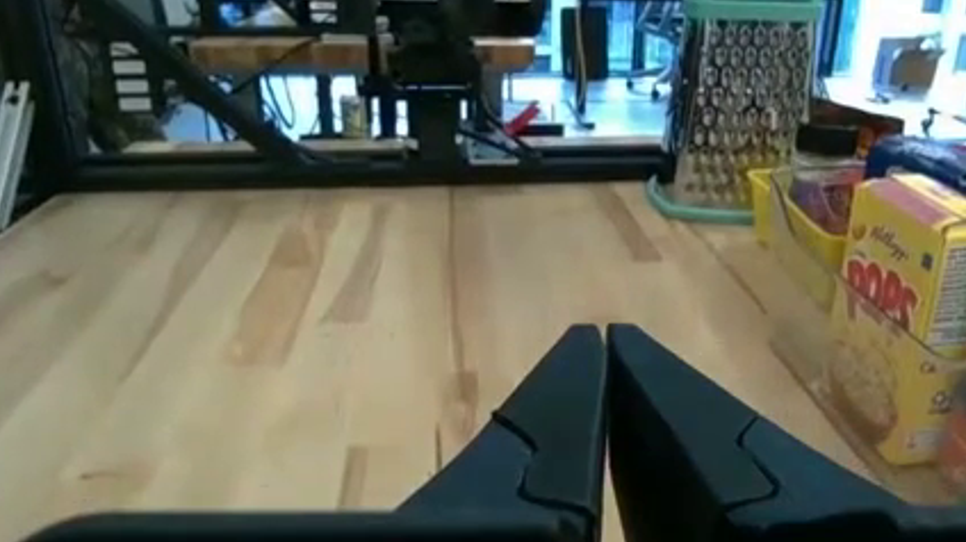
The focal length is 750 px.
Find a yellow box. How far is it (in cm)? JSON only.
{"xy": [928, 233], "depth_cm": 31.9}
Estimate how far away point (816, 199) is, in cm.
53.9
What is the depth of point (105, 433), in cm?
37.5
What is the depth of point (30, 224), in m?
0.63
